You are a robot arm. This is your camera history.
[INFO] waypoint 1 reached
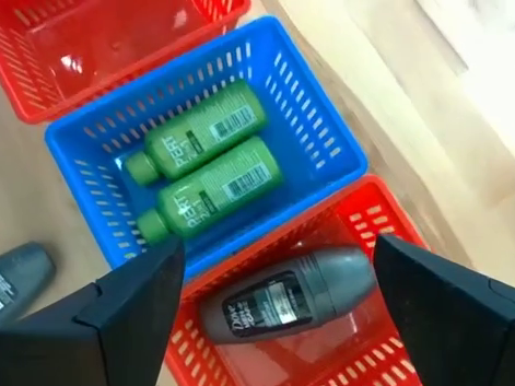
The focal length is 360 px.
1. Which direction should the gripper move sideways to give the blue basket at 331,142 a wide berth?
left
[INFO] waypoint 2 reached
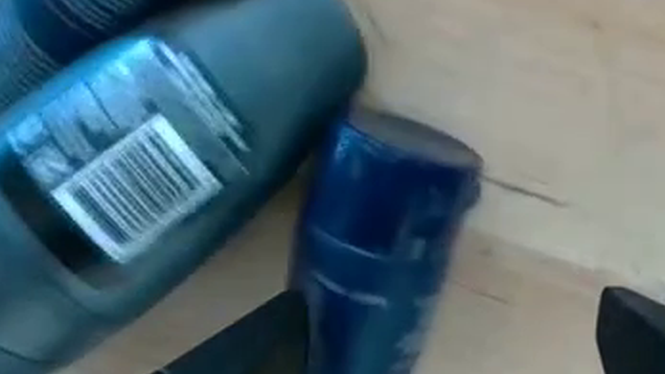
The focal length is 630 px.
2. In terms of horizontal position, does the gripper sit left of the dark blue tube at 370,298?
no
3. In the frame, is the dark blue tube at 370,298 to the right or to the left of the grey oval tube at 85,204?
right
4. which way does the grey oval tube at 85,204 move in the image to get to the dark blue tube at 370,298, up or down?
down
